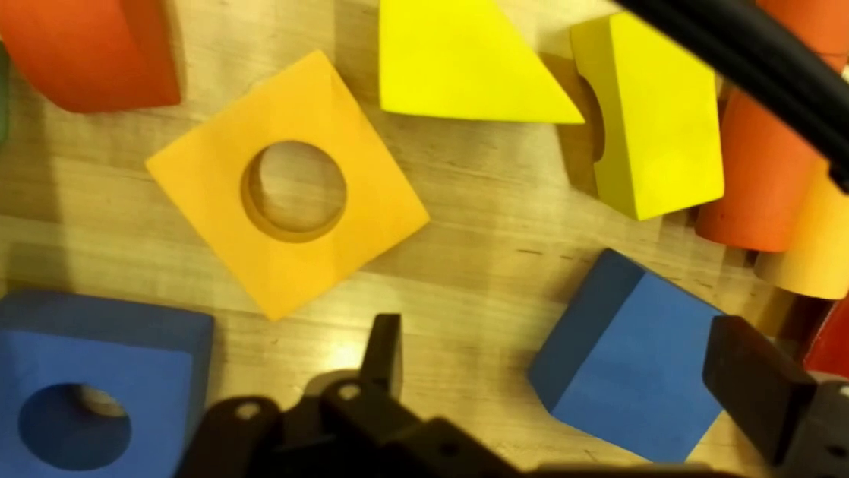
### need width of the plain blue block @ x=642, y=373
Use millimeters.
Approximately 84 mm.

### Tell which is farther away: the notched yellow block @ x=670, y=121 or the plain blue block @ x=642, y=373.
Probably the plain blue block.

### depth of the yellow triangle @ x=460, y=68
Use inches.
Roughly 7.5 in.

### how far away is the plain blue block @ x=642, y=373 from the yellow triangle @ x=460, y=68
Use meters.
That's roughly 0.149 m.

